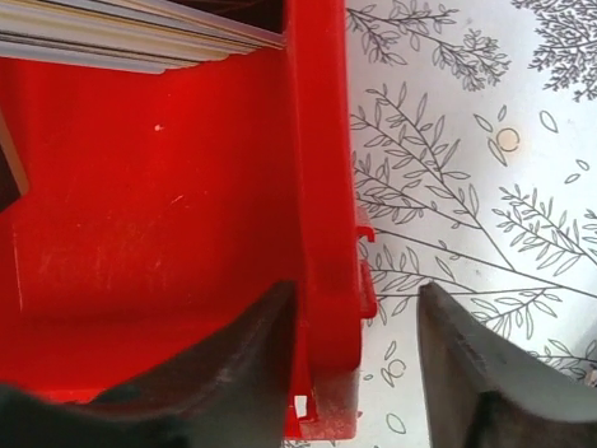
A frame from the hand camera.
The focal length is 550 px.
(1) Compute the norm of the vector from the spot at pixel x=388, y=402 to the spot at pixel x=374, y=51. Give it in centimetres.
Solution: 11.5 cm
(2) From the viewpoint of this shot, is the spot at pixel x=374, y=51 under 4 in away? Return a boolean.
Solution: false
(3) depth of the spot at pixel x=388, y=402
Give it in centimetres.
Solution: 18.3 cm
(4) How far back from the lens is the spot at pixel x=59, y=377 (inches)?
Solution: 6.1 in
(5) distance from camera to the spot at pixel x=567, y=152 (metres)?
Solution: 0.168 m
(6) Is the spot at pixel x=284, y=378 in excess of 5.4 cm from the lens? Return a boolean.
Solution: true
